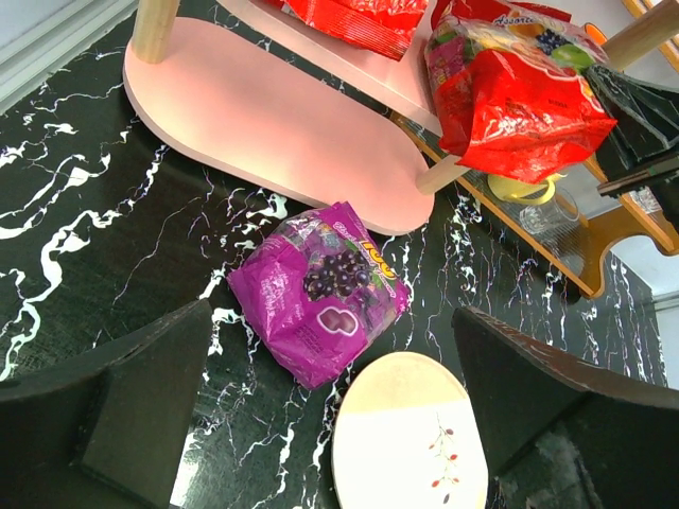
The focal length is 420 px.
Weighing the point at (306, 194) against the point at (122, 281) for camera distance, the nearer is the point at (122, 281).
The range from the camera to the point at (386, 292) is 15.7 inches.
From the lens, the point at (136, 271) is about 13.8 inches away.
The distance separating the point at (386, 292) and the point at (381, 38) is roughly 8.7 inches.
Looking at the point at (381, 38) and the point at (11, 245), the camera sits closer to the point at (381, 38).
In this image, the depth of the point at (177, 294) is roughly 14.3 inches.
